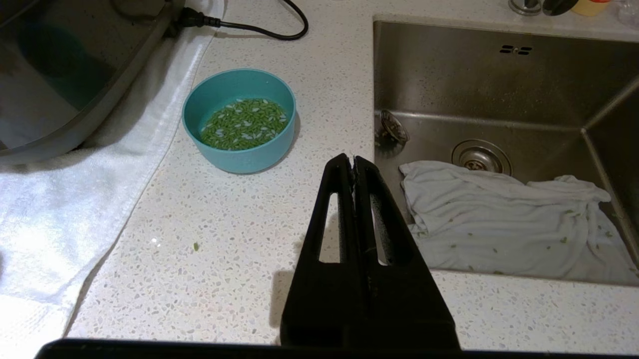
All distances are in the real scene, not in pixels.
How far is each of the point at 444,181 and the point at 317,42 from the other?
0.331 m

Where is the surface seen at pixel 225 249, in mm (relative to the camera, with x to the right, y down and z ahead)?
(-91, 66, 308)

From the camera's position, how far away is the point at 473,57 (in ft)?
1.754

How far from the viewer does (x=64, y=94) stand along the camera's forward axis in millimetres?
264

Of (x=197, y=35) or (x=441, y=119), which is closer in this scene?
(x=197, y=35)

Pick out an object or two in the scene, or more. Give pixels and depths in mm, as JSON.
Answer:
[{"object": "white towel", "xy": [75, 200], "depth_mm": 321}, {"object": "bowl", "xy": [239, 160], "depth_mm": 310}]

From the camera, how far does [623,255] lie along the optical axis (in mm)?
543

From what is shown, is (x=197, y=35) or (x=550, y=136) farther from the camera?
(x=550, y=136)

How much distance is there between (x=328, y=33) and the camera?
1.508 feet

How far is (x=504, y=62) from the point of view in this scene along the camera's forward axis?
53.8cm

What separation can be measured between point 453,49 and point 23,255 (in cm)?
61.6

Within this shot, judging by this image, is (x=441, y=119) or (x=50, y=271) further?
(x=441, y=119)

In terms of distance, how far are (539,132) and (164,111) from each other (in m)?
0.687

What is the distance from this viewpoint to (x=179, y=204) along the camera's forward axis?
32.8 centimetres

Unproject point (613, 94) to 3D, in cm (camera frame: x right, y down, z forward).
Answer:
(53.3, -15.5, 57.6)

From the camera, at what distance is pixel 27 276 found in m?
0.287

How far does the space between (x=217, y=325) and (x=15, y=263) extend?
0.198 metres

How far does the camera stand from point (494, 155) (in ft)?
2.051
